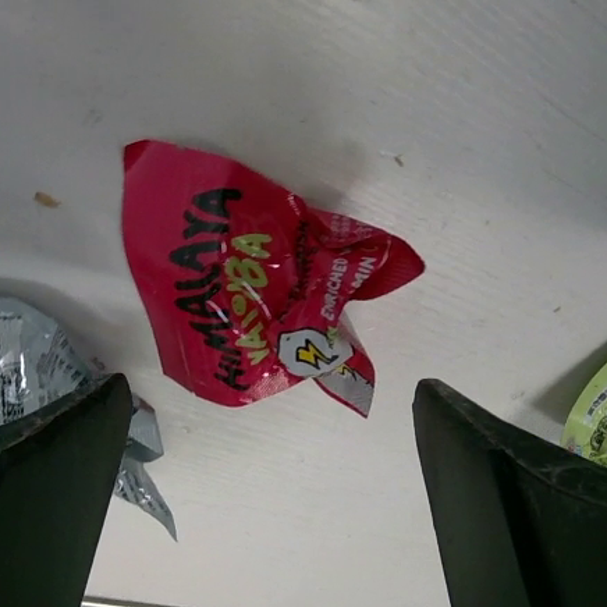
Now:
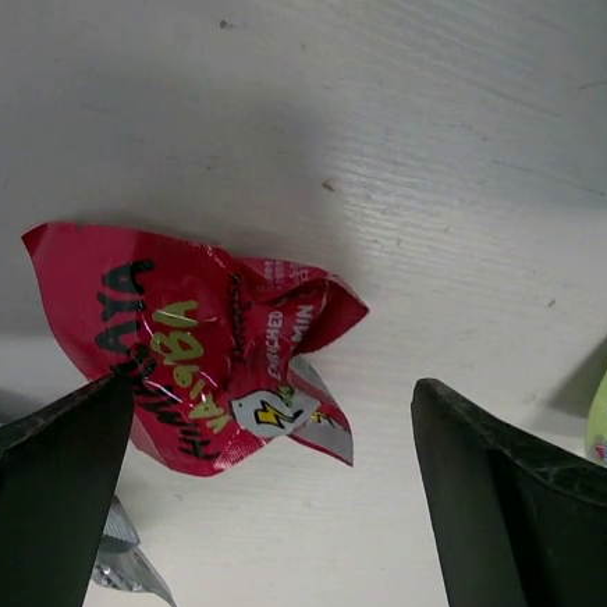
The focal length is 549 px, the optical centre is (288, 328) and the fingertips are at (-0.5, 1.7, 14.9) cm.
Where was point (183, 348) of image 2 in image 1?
[251, 276]
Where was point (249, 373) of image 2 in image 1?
[304, 310]
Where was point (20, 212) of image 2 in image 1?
[126, 124]
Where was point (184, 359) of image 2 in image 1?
[249, 286]
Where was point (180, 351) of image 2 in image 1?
[248, 278]
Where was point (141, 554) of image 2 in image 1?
[147, 473]
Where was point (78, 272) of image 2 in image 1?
[170, 188]
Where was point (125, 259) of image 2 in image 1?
[217, 185]
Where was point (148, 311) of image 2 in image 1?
[229, 235]
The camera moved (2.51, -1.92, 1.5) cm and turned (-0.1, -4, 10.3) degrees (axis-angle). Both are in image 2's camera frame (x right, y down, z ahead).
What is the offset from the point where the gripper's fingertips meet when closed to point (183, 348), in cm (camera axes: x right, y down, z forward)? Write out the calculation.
Match in image 1: (251, 276)
Lens distortion: small
Corrected for the turn = (251, 276) rotated by (0.1, 4, -10.3) degrees = (280, 279)
Shift in x = 280 - 183 = 97 px
Pixels from centre = 280 - 288 = -8 px
Depth = (focal length × move right - pixels from centre × move ahead) / shift = (549 × 2.51 - (-8) × 1.5) / 97 = (1377.99 - (-12)) / 97 = 1389.99 / 97 = 14.3 cm
Right of the camera = (x - centre x) × depth / focal length = (183 - 288) × 14.3 / 549 = -2.7 cm
Down from the camera = (y - centre y) × depth / focal length = (348 - 328) × 14.3 / 549 = 0.5 cm
Offset = (right, down, depth) - fingertips = (-2.7, 0.5, 14.3) - (-0.5, 1.7, 14.9) = (-2.2, -1.2, -0.6) cm
Would the fingertips close on that exact spot? maybe
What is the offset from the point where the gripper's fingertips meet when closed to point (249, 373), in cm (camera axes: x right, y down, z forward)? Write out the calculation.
Match in image 1: (304, 310)
Lens distortion: small
Corrected for the turn = (304, 310) rotated by (0.1, 4, -10.3) degrees = (339, 303)
Shift in x = 339 - 249 = 90 px
Pixels from centre = 339 - 288 = 51 px
Depth = (focal length × move right - pixels from centre × move ahead) / shift = (549 × 2.51 - 51 × 1.5) / 90 = (1377.99 - 76.5) / 90 = 1301.49 / 90 = 14.5 cm
Right of the camera = (x - centre x) × depth / focal length = (249 - 288) × 14.5 / 549 = -1.0 cm
Down from the camera = (y - centre y) × depth / focal length = (373 - 328) × 14.5 / 549 = 1.2 cm
Offset = (right, down, depth) - fingertips = (-1.0, 1.2, 14.5) - (-0.5, 1.7, 14.9) = (-0.5, -0.5, -0.4) cm
Would the fingertips close on that exact spot? yes
